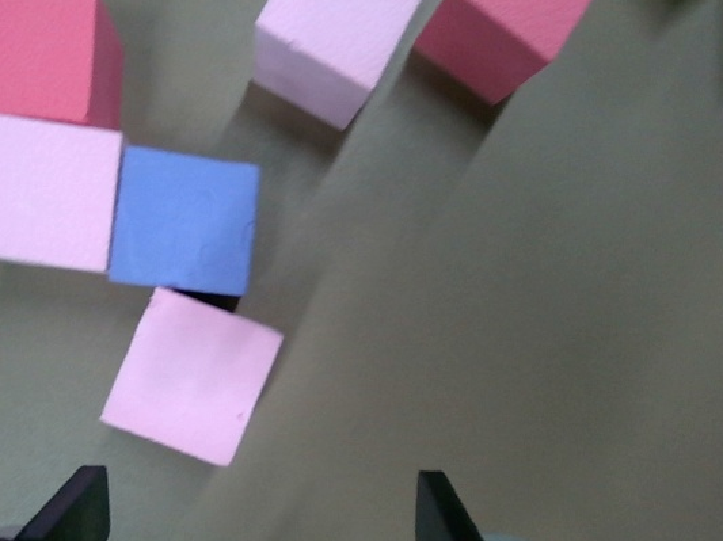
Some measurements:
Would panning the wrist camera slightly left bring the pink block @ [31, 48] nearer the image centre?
yes
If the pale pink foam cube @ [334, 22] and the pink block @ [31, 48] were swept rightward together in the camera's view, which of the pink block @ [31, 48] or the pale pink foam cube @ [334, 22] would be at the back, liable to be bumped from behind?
the pink block
